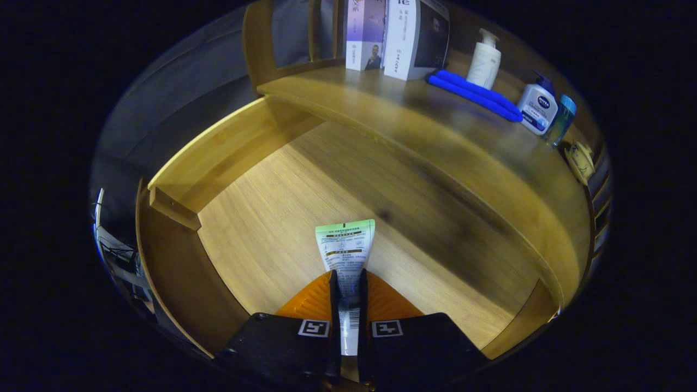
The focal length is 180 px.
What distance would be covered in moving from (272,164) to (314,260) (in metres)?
0.167

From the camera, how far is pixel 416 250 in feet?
0.561

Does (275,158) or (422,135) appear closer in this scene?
(422,135)

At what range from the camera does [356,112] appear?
0.116 metres

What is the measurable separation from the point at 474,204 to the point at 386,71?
0.712 ft

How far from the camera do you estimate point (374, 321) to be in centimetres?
6.0

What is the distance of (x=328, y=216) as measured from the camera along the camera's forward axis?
7.77 inches

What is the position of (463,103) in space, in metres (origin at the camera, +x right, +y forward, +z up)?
(0.131, 0.148, 0.126)

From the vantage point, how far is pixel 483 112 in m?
0.142

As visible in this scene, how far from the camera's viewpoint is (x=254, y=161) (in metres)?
0.238

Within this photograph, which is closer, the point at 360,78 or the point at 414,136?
the point at 414,136

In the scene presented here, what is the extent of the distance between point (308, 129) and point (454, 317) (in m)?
0.363

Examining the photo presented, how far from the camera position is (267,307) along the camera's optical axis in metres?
0.139

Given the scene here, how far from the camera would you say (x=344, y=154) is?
9.74 inches

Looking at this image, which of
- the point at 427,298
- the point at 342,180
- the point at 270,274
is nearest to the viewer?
the point at 427,298

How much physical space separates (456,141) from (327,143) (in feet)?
0.645

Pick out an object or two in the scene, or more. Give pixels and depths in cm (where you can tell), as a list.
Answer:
- blue folded cloth (471, 93): 14.8 cm
- open drawer (282, 218): 19.7 cm
- blue pump (538, 107)
- small teal bottle (561, 119)
- white pump bottle (483, 61)
- white tube (345, 251)

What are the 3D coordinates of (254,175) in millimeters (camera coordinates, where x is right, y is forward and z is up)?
(-137, 233, 35)
